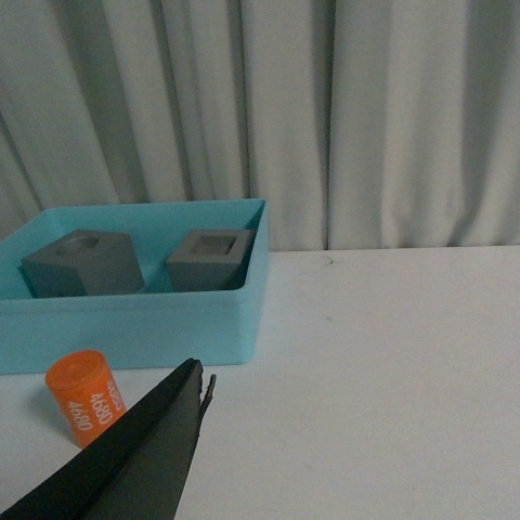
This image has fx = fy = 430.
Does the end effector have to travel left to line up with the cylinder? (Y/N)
Y
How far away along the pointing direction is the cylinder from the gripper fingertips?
17.4 cm
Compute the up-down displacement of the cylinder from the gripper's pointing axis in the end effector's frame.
down 20.2 cm
